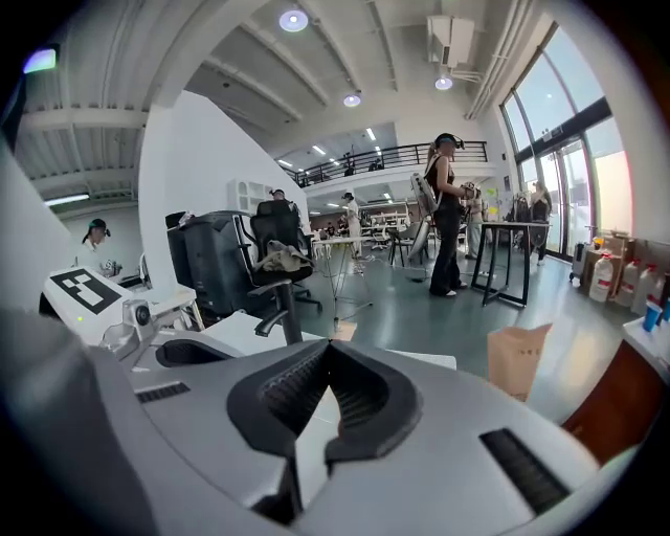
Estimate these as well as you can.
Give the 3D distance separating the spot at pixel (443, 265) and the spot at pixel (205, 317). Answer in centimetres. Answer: Around 248.0 cm
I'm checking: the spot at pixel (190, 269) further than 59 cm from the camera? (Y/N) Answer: Y
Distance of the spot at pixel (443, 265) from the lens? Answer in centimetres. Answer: Around 139.1 cm
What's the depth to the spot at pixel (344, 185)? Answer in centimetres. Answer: Around 573.3 cm
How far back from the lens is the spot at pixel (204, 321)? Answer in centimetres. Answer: Around 129.3 cm
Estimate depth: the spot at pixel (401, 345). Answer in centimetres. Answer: Around 92.0 cm
